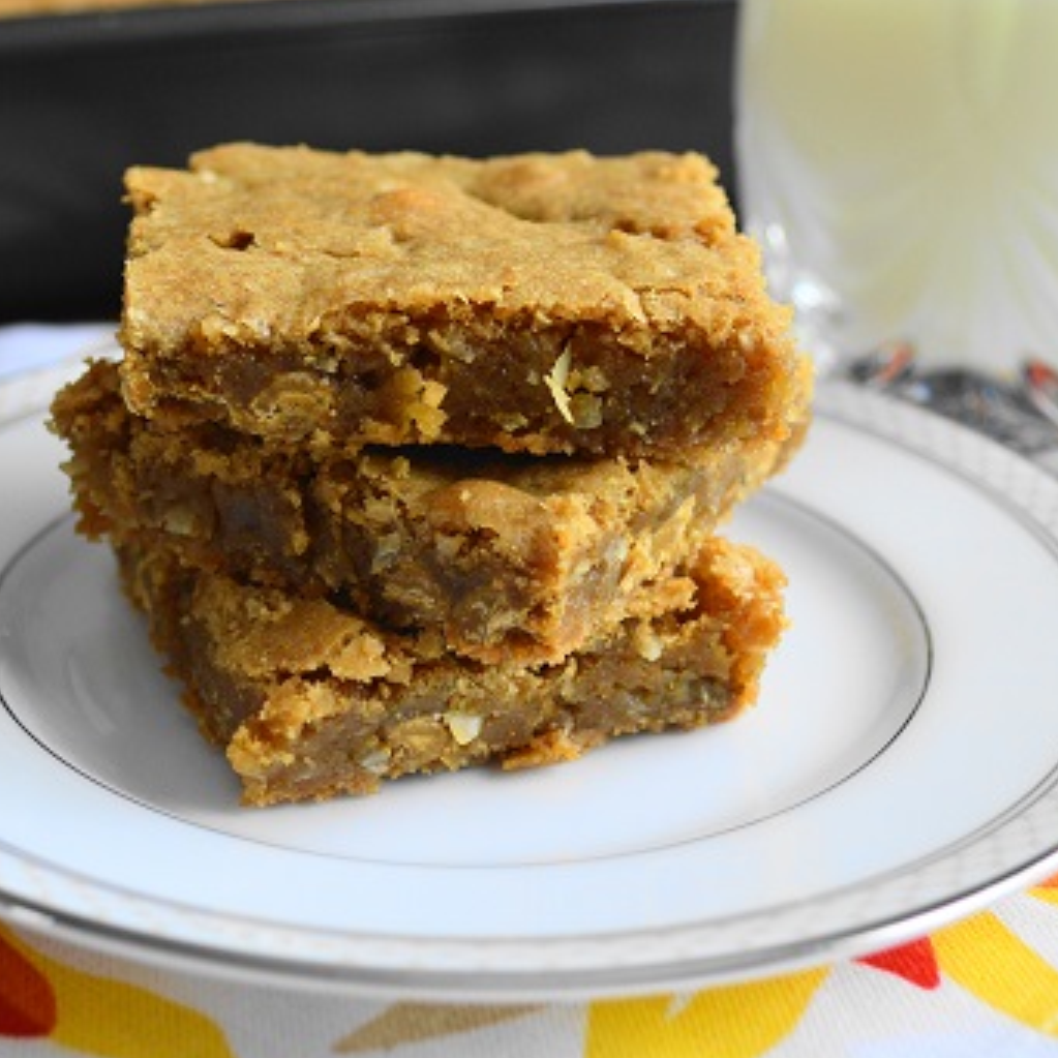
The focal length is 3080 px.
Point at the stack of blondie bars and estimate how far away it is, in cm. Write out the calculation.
Pixel: (439, 454)
Edges: (66, 442), (780, 466)
Apparent size = sqrt((780 - 66)^2 + (466 - 442)^2) = 714 px
True size ≈ 7.8 cm
Depth = focal length * true size / apparent size = 3080 * 7.8 / 714 = 33.6 cm
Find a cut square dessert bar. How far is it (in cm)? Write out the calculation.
Pixel: (407, 522)
Edges: (72, 485), (693, 553)
Apparent size = sqrt((693 - 72)^2 + (553 - 485)^2) = 625 px
True size ≈ 6.8 cm
Depth = focal length * true size / apparent size = 3080 * 6.8 / 625 = 33.5 cm
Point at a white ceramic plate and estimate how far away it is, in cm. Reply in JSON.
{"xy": [466, 873], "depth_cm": 30.6}
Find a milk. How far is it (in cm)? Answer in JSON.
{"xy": [1044, 113], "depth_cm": 40.5}
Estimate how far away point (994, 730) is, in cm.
32.9
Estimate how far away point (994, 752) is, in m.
0.325
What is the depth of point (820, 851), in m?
0.308
